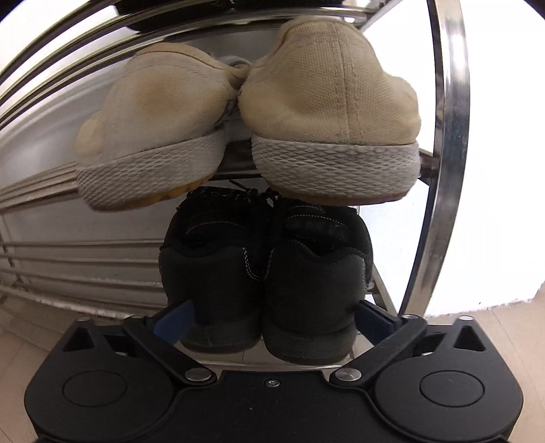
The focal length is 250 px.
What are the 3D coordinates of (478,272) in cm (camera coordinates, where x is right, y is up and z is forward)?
(43.9, -6.8, 42.4)

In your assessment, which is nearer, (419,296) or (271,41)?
(419,296)

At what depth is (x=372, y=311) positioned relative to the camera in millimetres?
108

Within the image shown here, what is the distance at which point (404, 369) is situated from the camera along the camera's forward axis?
0.182ft

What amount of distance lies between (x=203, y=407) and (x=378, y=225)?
393 millimetres

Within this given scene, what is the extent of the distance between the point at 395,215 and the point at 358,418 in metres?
0.387

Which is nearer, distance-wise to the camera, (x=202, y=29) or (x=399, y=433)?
(x=399, y=433)

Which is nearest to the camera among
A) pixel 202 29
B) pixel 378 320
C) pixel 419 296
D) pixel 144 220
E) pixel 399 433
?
pixel 399 433

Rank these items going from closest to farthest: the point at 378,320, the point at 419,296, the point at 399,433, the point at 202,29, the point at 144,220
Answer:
the point at 399,433
the point at 378,320
the point at 419,296
the point at 202,29
the point at 144,220

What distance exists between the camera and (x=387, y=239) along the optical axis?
1.311 ft

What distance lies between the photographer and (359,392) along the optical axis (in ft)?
0.165

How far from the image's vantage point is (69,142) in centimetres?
31.3

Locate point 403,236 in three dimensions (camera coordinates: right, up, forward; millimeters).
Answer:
(215, 8, 396)

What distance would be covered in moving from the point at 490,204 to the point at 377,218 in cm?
24.3

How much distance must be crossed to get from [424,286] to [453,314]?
445mm

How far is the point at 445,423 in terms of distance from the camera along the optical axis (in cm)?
3.5

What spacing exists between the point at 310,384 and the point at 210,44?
36.8 centimetres

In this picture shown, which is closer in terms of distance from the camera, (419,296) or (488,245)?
(419,296)

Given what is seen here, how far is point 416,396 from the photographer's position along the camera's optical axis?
0.046 meters

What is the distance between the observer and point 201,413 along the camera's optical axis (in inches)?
1.77

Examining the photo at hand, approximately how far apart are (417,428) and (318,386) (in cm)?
2.6

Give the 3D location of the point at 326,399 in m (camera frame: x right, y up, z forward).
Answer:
(0.011, -0.036, 0.049)

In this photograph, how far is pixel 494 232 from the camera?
0.376 metres
